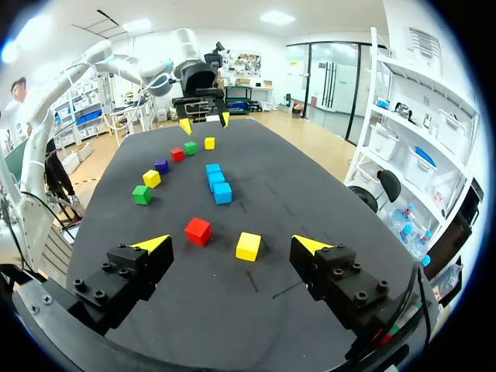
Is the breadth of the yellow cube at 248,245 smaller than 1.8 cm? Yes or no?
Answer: No
